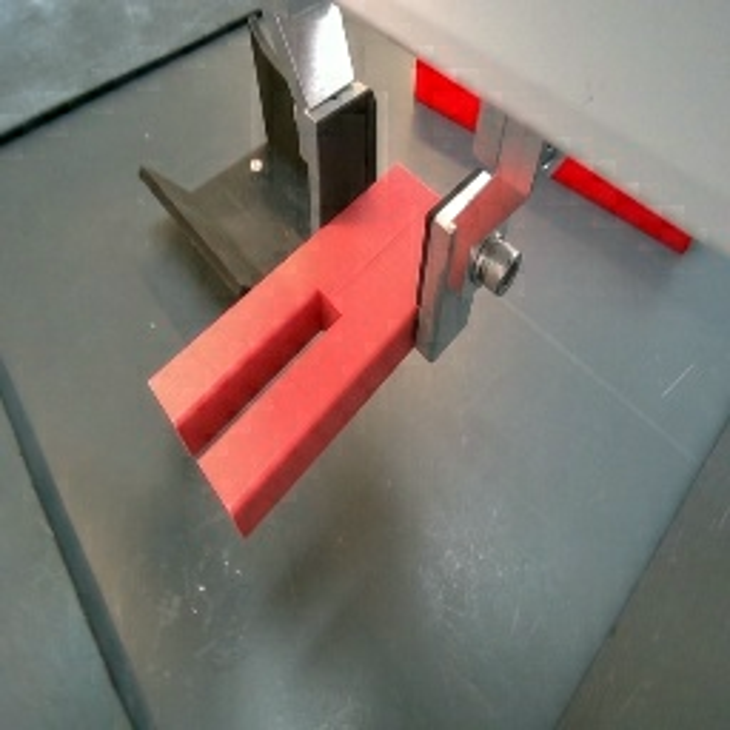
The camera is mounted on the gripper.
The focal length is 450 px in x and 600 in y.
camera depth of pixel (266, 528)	21.4 cm
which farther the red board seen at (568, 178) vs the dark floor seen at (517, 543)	the red board
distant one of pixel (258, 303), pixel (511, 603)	pixel (511, 603)
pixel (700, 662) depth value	15.2 cm
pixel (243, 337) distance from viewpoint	12.8 cm
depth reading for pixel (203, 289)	29.0 cm
